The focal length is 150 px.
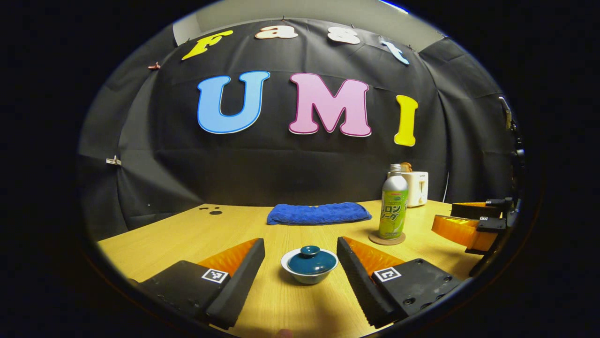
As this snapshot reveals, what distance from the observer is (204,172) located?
585 millimetres

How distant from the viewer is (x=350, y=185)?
651 mm

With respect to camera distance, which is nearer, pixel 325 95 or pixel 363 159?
pixel 325 95

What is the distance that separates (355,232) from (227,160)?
1.854ft

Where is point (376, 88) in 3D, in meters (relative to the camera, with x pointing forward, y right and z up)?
(0.552, 0.374, 0.467)

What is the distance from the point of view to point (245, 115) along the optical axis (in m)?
0.539

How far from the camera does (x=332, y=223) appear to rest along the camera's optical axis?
43.7 centimetres

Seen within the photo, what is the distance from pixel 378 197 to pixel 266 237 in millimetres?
580

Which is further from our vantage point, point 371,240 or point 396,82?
point 396,82

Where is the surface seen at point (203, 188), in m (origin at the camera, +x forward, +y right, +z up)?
(0.609, -0.461, -0.080)

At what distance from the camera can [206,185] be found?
0.605 m

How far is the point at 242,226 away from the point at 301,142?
419mm

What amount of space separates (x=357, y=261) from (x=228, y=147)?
62.0cm

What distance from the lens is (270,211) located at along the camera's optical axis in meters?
0.603

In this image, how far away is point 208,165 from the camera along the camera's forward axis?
22.83 inches

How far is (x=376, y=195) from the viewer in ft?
2.200

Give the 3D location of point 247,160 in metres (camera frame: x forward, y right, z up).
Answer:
(0.593, -0.217, 0.062)

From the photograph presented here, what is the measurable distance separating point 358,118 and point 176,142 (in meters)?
0.848

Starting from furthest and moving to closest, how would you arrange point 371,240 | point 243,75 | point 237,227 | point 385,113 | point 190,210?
point 385,113, point 190,210, point 243,75, point 237,227, point 371,240

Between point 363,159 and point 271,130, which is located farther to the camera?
point 363,159

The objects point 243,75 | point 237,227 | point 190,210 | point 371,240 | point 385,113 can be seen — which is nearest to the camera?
point 371,240

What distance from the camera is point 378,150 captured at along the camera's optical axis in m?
0.622

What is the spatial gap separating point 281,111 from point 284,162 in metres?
0.238
